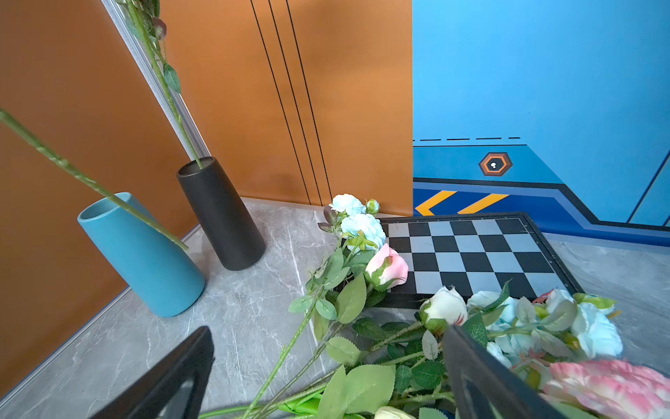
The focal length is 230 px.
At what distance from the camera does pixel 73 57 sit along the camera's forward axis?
475 mm

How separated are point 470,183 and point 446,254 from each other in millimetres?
155

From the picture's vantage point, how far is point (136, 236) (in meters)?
0.36

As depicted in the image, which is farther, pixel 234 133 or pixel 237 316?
pixel 234 133

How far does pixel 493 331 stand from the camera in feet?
0.87

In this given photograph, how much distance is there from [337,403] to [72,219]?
61.7cm

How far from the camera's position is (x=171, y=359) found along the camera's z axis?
75 millimetres

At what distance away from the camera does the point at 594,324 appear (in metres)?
0.22

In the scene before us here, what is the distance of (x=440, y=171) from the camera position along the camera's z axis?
455mm

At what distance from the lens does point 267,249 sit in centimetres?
52.8

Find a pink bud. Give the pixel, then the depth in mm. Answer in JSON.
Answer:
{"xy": [388, 266], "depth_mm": 325}

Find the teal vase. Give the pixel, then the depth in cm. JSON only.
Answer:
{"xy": [141, 257], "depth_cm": 36.9}

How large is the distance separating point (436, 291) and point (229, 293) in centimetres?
36.9

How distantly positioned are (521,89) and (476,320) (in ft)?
1.02

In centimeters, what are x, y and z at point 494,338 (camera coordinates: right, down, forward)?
(19.0, 14.2, 26.7)

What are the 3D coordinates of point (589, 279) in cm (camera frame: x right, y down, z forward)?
(37.4, 9.9, 33.4)

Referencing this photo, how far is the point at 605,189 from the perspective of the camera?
36.1 cm

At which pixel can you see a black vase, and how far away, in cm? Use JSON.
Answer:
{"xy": [221, 217], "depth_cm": 42.5}

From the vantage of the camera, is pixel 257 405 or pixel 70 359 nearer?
pixel 257 405

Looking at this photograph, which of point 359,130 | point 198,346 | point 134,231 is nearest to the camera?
point 198,346
